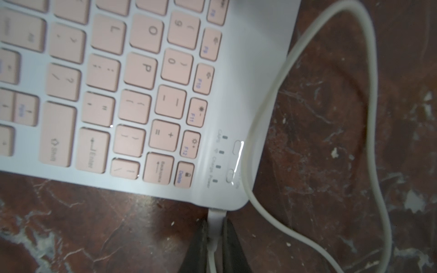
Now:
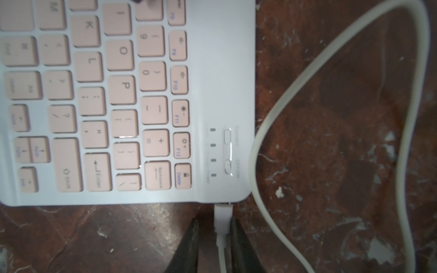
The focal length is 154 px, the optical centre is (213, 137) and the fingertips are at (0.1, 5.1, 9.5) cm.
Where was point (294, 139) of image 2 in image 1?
[349, 100]
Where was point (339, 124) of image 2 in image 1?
[388, 85]
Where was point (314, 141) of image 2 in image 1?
[367, 102]
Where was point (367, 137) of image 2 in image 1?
[410, 98]
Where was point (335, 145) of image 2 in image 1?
[384, 105]
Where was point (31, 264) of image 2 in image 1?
[83, 247]
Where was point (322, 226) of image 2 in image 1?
[370, 182]
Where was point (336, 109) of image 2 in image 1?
[386, 72]
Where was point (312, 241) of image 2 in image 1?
[361, 196]
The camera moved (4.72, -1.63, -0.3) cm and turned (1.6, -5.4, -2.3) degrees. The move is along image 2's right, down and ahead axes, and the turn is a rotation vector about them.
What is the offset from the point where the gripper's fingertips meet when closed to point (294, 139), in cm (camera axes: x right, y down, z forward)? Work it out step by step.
In image 1: (349, 100)
Lens distortion: small
Corrected for the turn = (349, 100) rotated by (-1.6, 5.4, 2.3) degrees = (378, 107)
Disparity in x = 378 - 294 = 84 px
Pixels from centre = 378 - 213 = 165 px
Depth = (focal length * move right - pixels from centre * move ahead) / disparity = (154 * 4.72 - 165 * (-0.3)) / 84 = (726.88 - (-49.5)) / 84 = 776.38 / 84 = 9.2 cm
Right of the camera = (x - centre x) * depth / focal length = (294 - 213) * 9.2 / 154 = 4.8 cm
Down from the camera = (y - centre y) * depth / focal length = (139 - 137) * 9.2 / 154 = 0.1 cm
Offset = (right, down, depth) - fingertips = (4.8, 0.1, 9.2) - (0.1, 5.1, 9.5) = (4.7, -5.0, -0.3) cm
Between the fingers? no
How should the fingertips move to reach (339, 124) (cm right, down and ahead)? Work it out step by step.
In image 1: (388, 85)
Lens distortion: small
Corrected for the turn = (388, 85) rotated by (-1.6, 5.4, 2.3) degrees = (426, 92)
Disparity in x = 426 - 339 = 87 px
Pixels from centre = 426 - 213 = 213 px
Depth = (focal length * move right - pixels from centre * move ahead) / disparity = (154 * 4.72 - 213 * (-0.3)) / 87 = (726.88 - (-63.9)) / 87 = 790.78 / 87 = 9.1 cm
Right of the camera = (x - centre x) * depth / focal length = (339 - 213) * 9.1 / 154 = 7.4 cm
Down from the camera = (y - centre y) * depth / focal length = (124 - 137) * 9.1 / 154 = -0.8 cm
Offset = (right, down, depth) - fingertips = (7.4, -0.8, 9.1) - (0.1, 5.1, 9.5) = (7.3, -5.9, -0.4) cm
Between the fingers? no
